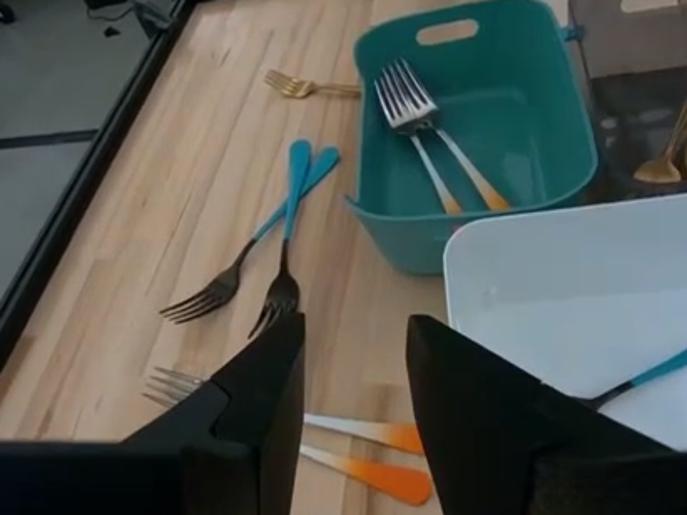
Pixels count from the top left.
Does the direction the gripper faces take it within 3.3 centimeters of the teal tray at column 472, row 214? No.
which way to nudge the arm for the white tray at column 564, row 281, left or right Right!
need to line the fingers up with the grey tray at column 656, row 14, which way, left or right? I'd say right.
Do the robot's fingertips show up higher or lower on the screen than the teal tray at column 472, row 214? The robot's fingertips are lower in the frame.
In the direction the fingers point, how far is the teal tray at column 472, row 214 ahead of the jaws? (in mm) Roughly 187 millimeters.
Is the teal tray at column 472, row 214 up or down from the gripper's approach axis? The gripper should go down.
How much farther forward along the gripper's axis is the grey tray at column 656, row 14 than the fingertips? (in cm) Something like 33.5 centimeters.
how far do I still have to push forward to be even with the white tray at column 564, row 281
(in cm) 19.5 centimeters more.
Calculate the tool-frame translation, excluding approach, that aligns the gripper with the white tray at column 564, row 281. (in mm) You'd move 135 millimeters right and 69 millimeters down.
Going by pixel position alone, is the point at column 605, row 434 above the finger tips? No.
